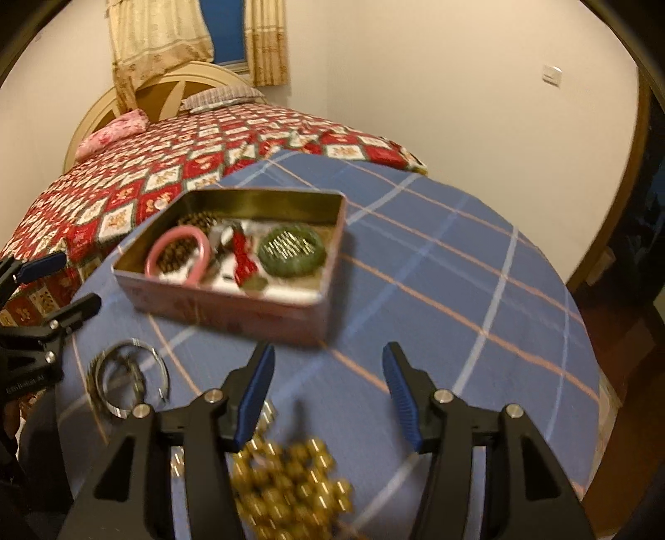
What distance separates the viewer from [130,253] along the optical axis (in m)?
0.195

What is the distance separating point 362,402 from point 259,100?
2.055 meters

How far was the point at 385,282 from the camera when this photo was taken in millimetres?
225

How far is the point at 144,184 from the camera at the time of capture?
1.321 feet

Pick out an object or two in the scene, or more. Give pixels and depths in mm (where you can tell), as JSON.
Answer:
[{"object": "gold bead strand", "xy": [287, 482]}, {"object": "silver bangle", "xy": [125, 378]}, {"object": "blue plaid tablecloth", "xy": [437, 266], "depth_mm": 240}]

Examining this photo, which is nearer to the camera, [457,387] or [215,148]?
[457,387]

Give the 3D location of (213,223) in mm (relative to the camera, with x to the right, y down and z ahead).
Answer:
(-130, -71, 273)

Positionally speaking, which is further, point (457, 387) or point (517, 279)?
point (517, 279)

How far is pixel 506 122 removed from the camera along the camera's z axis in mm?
792

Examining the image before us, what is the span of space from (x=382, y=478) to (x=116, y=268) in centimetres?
26.9

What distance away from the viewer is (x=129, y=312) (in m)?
0.192

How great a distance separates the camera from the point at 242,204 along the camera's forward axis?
0.909ft

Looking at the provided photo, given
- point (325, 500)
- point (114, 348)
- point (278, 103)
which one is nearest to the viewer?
point (325, 500)

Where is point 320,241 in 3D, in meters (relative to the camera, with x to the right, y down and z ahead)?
(-0.004, -0.041, 0.243)

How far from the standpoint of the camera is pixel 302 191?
25.4 centimetres

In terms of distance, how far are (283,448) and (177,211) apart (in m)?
0.272

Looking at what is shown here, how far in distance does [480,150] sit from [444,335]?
4.308 ft

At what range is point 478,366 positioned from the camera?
0.531ft
